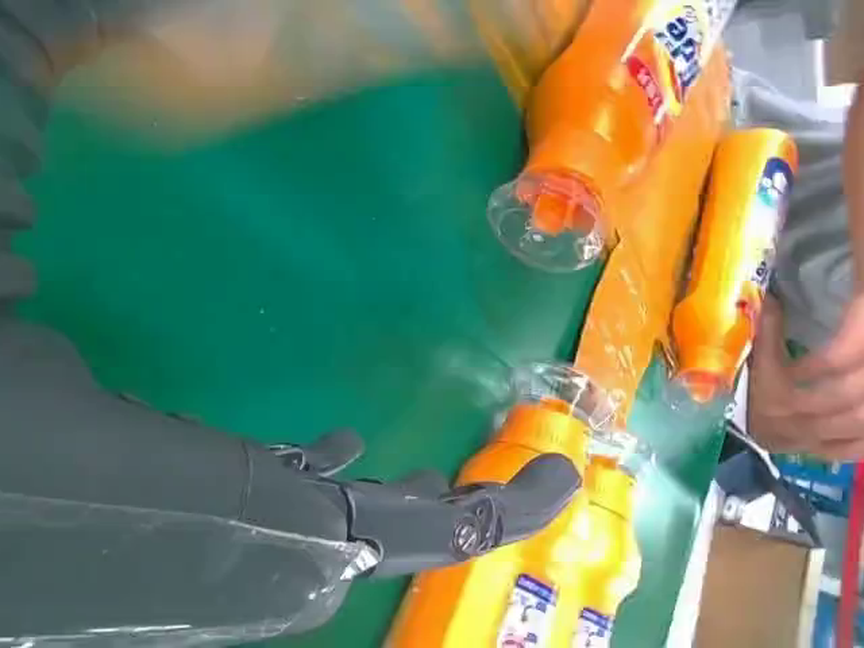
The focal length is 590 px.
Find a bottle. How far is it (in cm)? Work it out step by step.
Location: (755, 155)
Edges: (694, 399), (765, 128)
Apparent size = √((765 − 694)² + (399 − 128)²) = 280 px
Physical size ≈ 27.6 cm
Depth = focal length × physical size / apparent size = 590 × 27.6 / 280 = 58.2 cm
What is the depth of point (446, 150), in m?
0.300
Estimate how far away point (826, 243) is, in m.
0.746
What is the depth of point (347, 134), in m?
0.250
